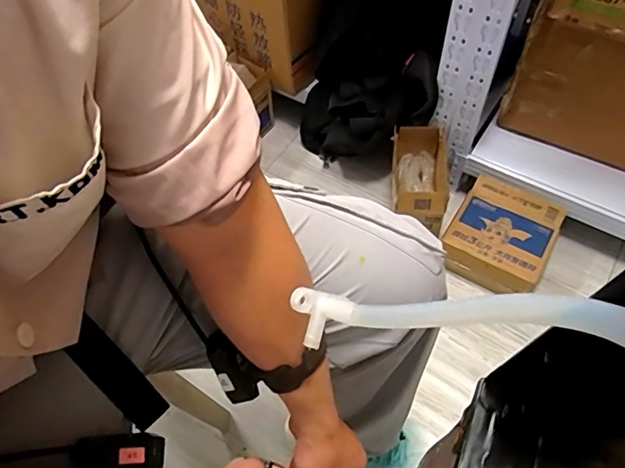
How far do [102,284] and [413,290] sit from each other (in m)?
0.28

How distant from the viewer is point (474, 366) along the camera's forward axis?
958 mm

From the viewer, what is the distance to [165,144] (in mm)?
287

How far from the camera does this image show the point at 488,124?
1140 millimetres

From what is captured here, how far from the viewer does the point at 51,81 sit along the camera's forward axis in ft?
0.73

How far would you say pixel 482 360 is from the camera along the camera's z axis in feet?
3.15

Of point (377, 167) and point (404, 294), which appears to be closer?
point (404, 294)

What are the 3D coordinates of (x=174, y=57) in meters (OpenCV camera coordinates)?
(-0.075, -0.096, 0.269)

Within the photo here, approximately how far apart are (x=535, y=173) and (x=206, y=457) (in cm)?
86.4

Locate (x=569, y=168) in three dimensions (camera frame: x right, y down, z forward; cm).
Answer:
(53.8, -13.8, 103.6)

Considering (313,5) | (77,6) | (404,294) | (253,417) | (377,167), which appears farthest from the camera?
(377,167)

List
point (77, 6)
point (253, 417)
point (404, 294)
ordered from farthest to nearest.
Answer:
point (253, 417) → point (404, 294) → point (77, 6)

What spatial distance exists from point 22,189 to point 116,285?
199mm

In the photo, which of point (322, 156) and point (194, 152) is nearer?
point (194, 152)

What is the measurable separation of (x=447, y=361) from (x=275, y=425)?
0.36 metres

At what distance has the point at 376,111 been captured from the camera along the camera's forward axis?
1.07 metres

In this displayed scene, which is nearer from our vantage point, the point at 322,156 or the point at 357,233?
the point at 357,233

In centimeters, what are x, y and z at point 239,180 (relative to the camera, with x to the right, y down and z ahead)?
(-4.6, -3.4, 31.5)

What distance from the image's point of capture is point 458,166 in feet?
3.63

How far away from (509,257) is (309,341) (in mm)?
842

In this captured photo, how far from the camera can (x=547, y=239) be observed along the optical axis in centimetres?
98.5

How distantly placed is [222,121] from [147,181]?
0.188 feet

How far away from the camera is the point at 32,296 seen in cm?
31.0
